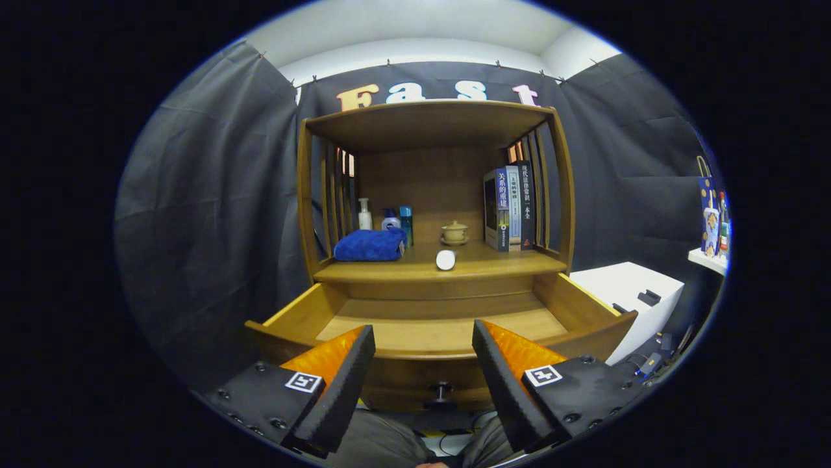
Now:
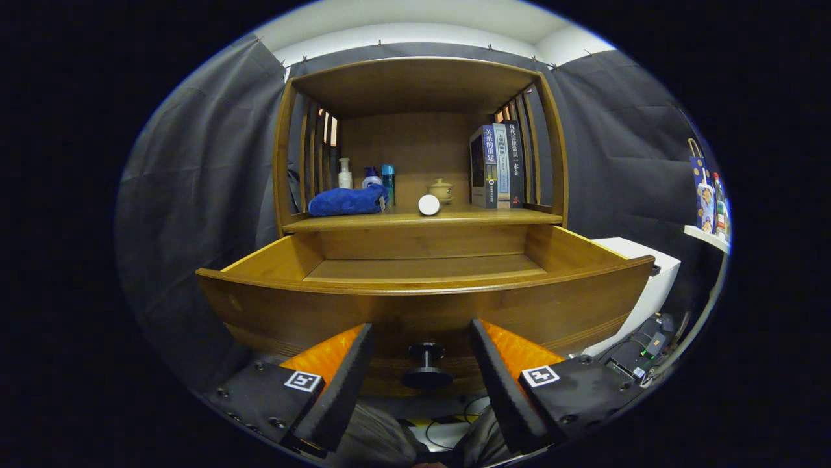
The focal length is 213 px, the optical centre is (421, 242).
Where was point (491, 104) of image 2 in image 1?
[504, 140]
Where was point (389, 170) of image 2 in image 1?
[407, 212]
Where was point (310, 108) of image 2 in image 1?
[327, 150]
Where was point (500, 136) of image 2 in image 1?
[513, 180]
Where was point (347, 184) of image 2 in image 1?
[367, 225]
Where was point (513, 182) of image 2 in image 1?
[524, 226]
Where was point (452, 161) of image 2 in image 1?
[467, 198]
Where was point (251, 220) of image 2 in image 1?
[273, 249]
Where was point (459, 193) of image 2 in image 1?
[474, 231]
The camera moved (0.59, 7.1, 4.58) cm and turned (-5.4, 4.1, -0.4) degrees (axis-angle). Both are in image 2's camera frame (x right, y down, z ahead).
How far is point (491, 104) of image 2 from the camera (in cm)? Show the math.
In image 1: (504, 140)
Lens distortion: too large to triangulate
Depth by eye ≈ 50.1 cm
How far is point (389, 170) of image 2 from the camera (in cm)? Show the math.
In image 1: (407, 212)
Lens distortion: too large to triangulate
Depth by eye ≈ 63.1 cm
